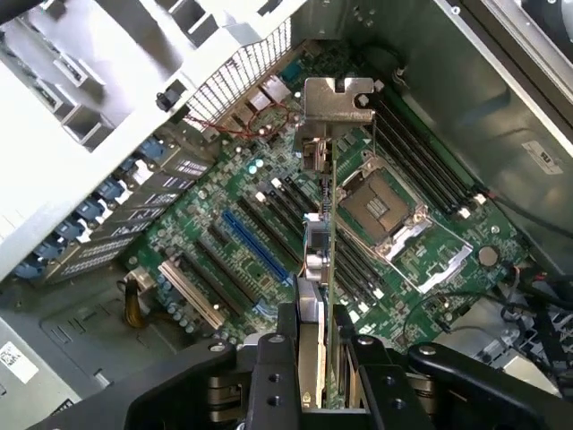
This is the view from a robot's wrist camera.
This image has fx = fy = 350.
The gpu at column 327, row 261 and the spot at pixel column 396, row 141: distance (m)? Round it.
0.24 metres.
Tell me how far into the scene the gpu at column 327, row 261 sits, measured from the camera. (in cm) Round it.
16 centimetres.
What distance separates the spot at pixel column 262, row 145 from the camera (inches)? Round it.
14 inches.
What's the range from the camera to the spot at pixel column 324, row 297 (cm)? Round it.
15 centimetres.
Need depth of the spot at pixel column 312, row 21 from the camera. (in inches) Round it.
10 inches.
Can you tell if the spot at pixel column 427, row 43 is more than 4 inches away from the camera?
Yes.
